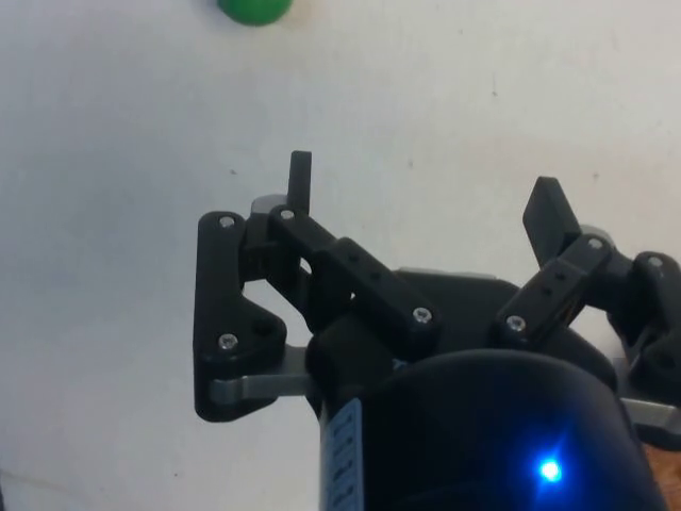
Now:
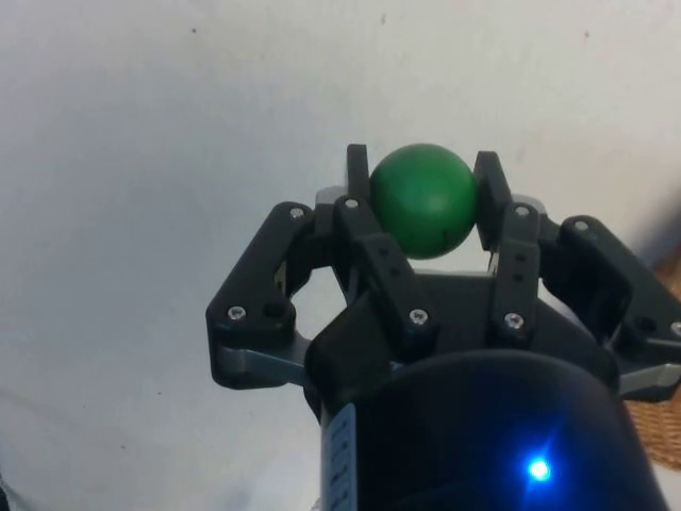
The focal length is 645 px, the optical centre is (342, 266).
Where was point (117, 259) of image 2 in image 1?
[144, 361]
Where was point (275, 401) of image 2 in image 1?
[287, 477]
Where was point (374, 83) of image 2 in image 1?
[401, 215]
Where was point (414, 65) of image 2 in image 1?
[440, 201]
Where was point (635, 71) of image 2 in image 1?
[640, 206]
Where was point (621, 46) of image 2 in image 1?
[629, 186]
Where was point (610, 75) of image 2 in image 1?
[617, 209]
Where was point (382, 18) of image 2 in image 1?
[413, 164]
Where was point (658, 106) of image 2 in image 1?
[658, 234]
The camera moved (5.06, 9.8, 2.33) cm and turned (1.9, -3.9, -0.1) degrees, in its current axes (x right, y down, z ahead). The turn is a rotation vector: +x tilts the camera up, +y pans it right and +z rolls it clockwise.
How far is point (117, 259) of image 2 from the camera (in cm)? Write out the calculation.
In image 1: (144, 361)
Lens distortion: small
Without the rotation = (144, 361) rotated by (-1.9, 3.9, 0.1) degrees = (190, 381)
Shift in y = 381 - 259 = 122 px
Pixels from centre = 381 - 266 = 115 px
Depth = (focal length * move down - pixels from centre * move ahead) / shift = (645 * 9.8 - 115 * 2.33) / 122 = (6321 - 267.95) / 122 = 6053.05 / 122 = 49.6 cm
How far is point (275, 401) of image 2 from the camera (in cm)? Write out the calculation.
In image 1: (287, 477)
Lens distortion: small
Without the rotation = (287, 477) rotated by (-1.9, 3.9, 0.1) degrees = (330, 500)
Shift in y = 500 - 401 = 99 px
Pixels from centre = 500 - 266 = 234 px
Depth = (focal length * move down - pixels from centre * move ahead) / shift = (645 * 9.8 - 234 * 2.33) / 99 = (6321 - 545.22) / 99 = 5775.78 / 99 = 58.3 cm
